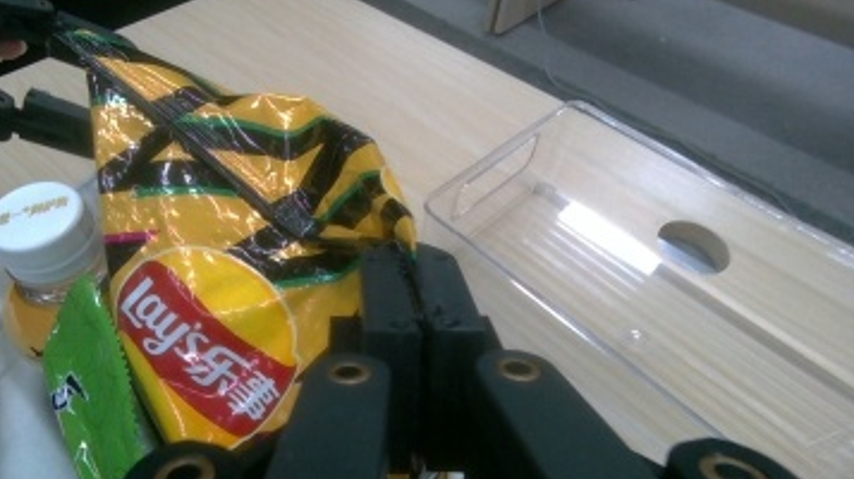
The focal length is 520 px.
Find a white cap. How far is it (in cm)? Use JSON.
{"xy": [34, 235], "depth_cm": 15.5}
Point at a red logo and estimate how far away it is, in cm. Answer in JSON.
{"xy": [202, 350], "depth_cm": 13.4}
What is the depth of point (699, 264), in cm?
36.5
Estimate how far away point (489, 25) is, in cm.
170.6
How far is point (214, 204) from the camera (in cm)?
16.6
